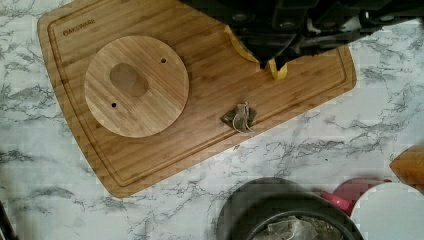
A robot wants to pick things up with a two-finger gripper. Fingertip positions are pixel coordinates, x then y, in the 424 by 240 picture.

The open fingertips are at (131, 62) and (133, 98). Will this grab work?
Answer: Yes

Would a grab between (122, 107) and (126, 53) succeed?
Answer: Yes

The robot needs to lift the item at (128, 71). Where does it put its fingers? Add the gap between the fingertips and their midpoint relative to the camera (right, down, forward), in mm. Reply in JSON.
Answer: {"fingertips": [[116, 97], [142, 64]], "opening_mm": 52, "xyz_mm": [-110, -45, 388]}

